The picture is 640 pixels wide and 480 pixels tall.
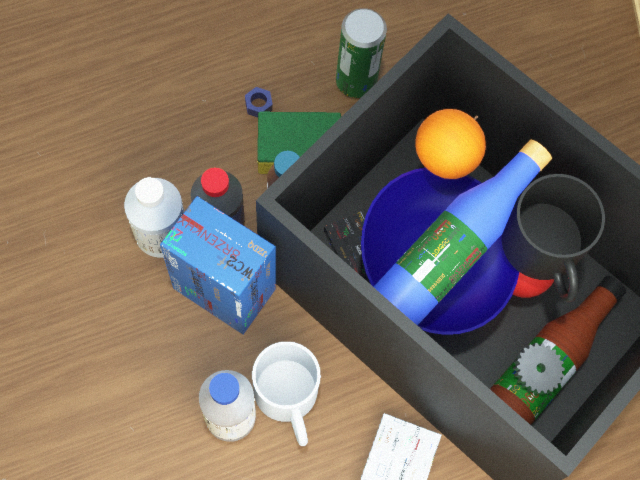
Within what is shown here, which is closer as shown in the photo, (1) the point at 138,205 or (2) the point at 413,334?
(2) the point at 413,334

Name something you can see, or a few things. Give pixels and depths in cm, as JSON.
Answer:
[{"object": "bottle", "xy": [153, 212], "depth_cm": 116.0}]

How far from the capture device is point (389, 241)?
117.6 cm

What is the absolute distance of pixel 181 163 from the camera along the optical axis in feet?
4.275

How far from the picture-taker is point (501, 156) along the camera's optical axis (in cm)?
125.7

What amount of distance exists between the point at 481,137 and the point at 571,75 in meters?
0.312

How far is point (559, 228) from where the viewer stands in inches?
46.08

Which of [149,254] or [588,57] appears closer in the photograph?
[149,254]

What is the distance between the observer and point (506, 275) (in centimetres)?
117.7

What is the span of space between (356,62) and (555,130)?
262mm

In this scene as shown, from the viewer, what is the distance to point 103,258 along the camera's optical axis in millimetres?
1257

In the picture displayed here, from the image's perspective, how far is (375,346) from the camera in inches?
44.63

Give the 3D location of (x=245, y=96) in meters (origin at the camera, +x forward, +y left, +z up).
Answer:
(1.319, 0.093, 0.180)

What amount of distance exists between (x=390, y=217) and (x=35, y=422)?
1.517ft

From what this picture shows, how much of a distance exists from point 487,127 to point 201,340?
41.7 cm

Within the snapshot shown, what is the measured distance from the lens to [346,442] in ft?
3.922

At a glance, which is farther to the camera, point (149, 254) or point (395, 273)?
point (149, 254)

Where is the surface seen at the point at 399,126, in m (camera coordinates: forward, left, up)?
(1.264, -0.095, 0.136)
